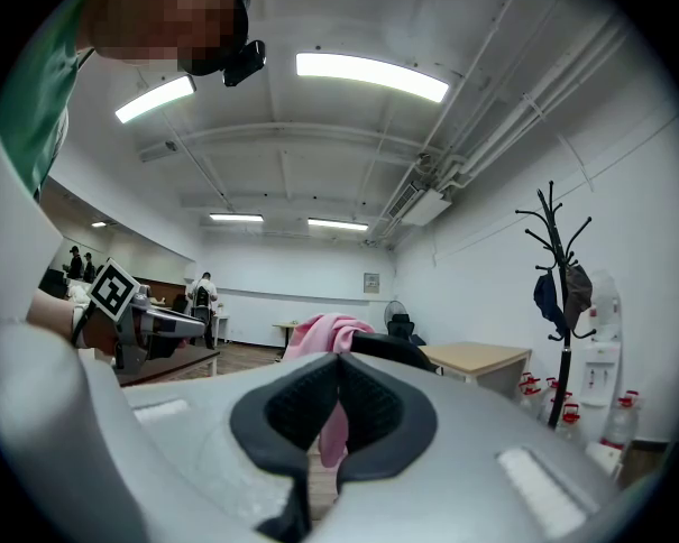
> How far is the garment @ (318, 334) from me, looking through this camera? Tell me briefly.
Measured from the camera, the garment @ (318, 334) is 0.33 metres away.
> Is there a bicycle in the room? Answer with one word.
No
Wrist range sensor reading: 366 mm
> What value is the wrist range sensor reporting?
366 mm
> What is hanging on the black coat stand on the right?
Dark caps are hanging on the coat stand.
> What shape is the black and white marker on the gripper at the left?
A square
